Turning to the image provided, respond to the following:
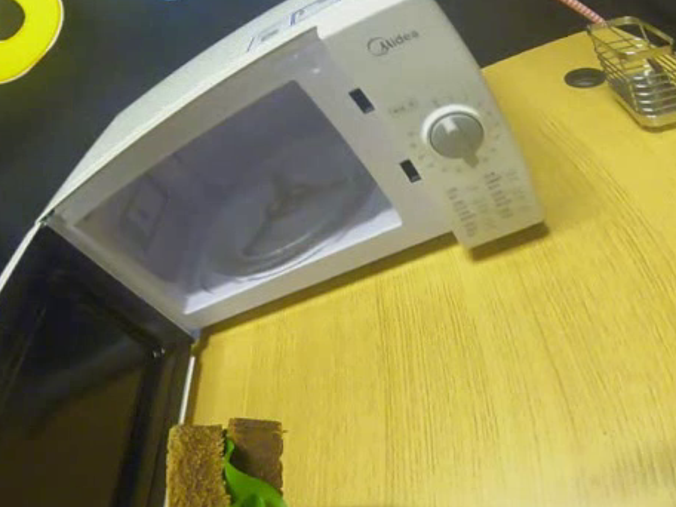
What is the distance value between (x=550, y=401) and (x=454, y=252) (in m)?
0.179

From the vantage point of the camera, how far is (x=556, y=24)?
611 mm

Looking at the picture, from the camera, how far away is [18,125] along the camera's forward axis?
75.6 cm

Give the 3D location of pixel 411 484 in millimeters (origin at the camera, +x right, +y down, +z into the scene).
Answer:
(56, 169, 284)

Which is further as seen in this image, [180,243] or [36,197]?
[36,197]

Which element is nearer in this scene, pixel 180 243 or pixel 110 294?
pixel 110 294

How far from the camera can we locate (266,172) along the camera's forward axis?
0.591 meters

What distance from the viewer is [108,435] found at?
330mm

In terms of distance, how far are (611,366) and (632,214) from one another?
0.521 ft

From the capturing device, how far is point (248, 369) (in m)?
0.449

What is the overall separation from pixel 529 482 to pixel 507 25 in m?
0.689

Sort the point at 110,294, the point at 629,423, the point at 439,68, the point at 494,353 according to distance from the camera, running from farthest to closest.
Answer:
the point at 110,294 > the point at 494,353 > the point at 439,68 > the point at 629,423

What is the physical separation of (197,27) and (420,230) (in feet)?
1.786

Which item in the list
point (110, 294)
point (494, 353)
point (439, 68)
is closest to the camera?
point (439, 68)

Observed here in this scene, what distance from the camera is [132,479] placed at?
32.5cm

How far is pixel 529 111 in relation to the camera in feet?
1.691

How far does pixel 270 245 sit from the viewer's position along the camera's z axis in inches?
20.10

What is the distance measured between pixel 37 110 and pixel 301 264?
668 mm

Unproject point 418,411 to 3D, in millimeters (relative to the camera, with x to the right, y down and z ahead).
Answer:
(61, 124, 325)

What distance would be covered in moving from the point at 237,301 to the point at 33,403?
0.249 m

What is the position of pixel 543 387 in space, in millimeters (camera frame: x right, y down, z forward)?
(141, 93, 292)

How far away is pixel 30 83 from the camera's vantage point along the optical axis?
70.6cm
